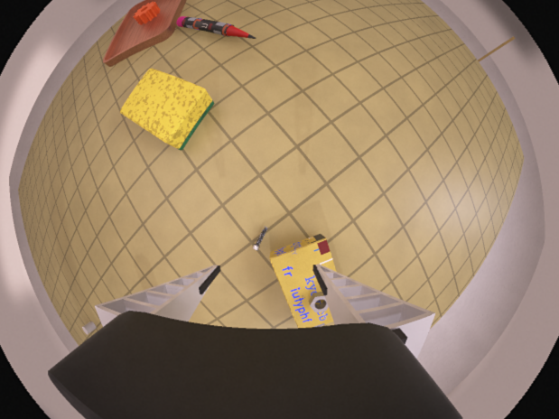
(1) Give me the range from the camera to the bolt at [260, 238]. Measure in cm.
Solution: 16.9 cm
(2) So how far away from us is the surface at [402, 191] in this picture, in cm?
Solution: 17.3 cm
(3) Please report the distance between the lens and the nut at [318, 306]. Measure in cm.
Solution: 15.1 cm
(4) is the sponge at [167, 107] further away than 20 cm from cam
Solution: No
